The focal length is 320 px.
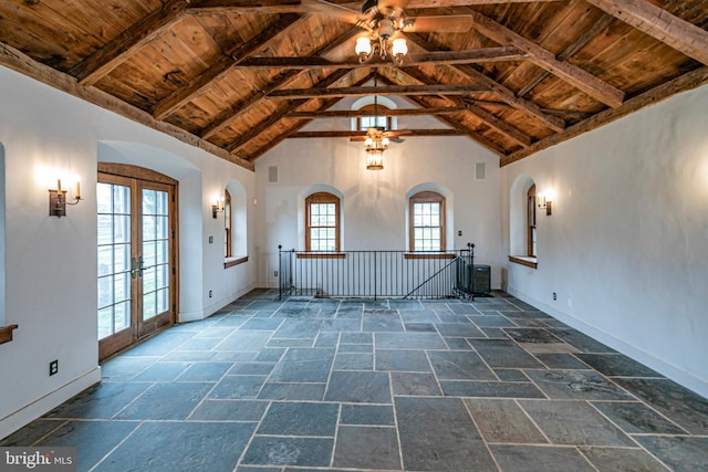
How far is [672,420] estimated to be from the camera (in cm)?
254

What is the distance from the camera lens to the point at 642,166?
353 centimetres

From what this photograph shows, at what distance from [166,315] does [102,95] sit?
317 centimetres

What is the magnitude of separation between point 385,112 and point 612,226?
172 inches

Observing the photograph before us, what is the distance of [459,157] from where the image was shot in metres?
7.43

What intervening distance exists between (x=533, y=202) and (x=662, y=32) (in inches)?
175

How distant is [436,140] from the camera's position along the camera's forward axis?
7414 mm

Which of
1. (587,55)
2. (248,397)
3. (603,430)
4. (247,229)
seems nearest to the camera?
(603,430)

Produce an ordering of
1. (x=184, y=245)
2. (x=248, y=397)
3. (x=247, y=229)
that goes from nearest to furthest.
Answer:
(x=248, y=397) → (x=184, y=245) → (x=247, y=229)

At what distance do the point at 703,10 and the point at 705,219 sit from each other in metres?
1.71

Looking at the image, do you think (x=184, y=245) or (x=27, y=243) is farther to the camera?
(x=184, y=245)

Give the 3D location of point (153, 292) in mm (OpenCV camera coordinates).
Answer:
(-2929, 823, 4688)

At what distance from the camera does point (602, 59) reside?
3.43 meters

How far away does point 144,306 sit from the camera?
14.7 feet

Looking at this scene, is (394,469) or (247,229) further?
(247,229)

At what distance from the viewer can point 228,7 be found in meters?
2.85

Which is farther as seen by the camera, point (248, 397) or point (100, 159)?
point (100, 159)

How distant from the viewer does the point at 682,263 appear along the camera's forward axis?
310 centimetres

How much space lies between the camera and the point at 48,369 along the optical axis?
108 inches

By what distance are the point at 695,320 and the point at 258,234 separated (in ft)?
23.9

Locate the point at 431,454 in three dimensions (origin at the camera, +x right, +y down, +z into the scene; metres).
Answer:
(0.53, 1.49, 2.18)

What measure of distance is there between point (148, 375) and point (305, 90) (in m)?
4.40

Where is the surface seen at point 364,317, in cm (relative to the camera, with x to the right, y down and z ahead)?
(18, 137, 537)
